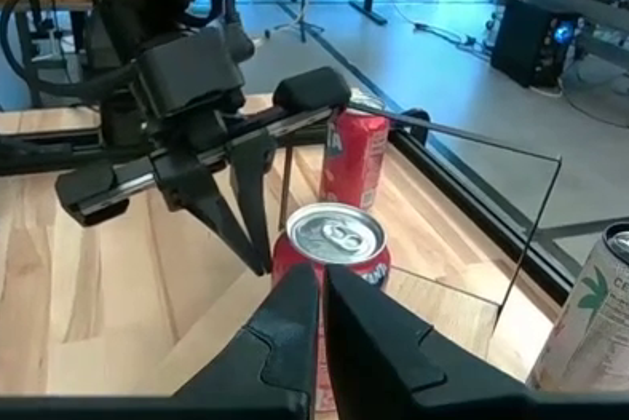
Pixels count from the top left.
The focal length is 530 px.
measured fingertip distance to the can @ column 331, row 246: 16 cm
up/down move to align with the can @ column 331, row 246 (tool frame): 6 cm down
